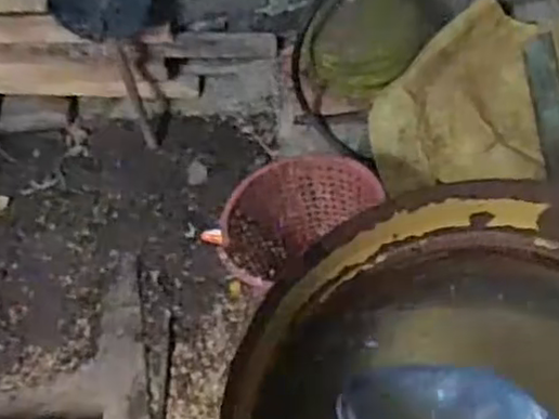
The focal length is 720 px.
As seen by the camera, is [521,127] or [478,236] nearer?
[478,236]

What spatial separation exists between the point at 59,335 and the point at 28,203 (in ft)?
1.178

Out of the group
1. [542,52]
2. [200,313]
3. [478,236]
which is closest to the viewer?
[478,236]

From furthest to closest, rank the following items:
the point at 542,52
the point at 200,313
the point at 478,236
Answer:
1. the point at 542,52
2. the point at 200,313
3. the point at 478,236

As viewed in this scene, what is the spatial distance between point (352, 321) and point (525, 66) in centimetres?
95.6

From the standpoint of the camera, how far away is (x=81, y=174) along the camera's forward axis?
5.677ft

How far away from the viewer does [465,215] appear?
89.1 cm

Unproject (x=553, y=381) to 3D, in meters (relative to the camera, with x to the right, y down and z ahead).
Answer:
(0.383, 0.241, 0.982)

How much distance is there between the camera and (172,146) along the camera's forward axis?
1.775m

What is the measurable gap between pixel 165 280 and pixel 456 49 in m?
0.847

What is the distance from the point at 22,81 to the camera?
1.760 meters

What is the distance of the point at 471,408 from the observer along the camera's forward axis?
78.1 centimetres

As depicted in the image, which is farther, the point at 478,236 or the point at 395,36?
the point at 395,36

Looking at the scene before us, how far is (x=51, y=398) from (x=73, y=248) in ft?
1.051

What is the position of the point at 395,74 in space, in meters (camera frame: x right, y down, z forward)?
(0.259, -0.300, 1.581)

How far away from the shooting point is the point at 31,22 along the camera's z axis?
1.681 meters

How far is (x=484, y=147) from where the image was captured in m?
1.542

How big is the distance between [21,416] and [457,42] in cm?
123.5

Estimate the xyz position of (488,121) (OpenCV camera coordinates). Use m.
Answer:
(0.468, -0.197, 1.582)

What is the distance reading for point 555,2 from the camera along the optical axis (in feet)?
5.559

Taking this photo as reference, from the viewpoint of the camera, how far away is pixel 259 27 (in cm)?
172.7

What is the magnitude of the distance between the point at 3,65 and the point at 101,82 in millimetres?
227

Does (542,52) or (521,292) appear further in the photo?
(542,52)
